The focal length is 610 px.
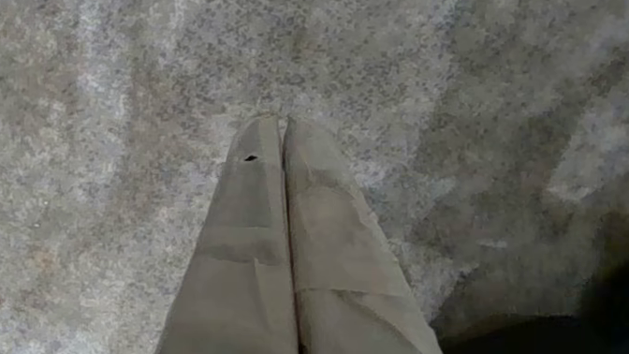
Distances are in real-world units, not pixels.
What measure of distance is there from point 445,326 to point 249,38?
0.963 ft

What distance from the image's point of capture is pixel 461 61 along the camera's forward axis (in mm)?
456

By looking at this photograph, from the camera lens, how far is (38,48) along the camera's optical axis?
42.0 centimetres

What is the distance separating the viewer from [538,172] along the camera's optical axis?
493mm

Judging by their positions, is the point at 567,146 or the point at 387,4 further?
the point at 567,146

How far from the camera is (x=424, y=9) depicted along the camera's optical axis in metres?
0.440

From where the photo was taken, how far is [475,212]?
50.0 cm

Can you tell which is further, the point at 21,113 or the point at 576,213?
the point at 576,213

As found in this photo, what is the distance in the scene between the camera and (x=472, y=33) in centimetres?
44.9

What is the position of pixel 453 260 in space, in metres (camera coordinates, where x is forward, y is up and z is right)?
(0.514, -0.068, 0.110)

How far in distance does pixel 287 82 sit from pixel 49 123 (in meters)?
0.186

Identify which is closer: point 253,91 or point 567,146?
point 253,91

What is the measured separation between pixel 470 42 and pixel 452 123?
2.37 inches

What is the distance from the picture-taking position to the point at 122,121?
446 millimetres

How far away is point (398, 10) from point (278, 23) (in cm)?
8.5

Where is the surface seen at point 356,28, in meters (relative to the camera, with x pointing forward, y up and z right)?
(0.439, 0.106, 0.028)

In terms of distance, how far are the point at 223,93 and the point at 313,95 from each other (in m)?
0.067

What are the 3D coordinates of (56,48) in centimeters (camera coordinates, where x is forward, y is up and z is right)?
(42.2, 9.5, -19.0)

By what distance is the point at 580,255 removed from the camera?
1.711ft

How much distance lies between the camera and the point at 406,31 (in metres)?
0.444

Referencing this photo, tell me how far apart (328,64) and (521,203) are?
190mm
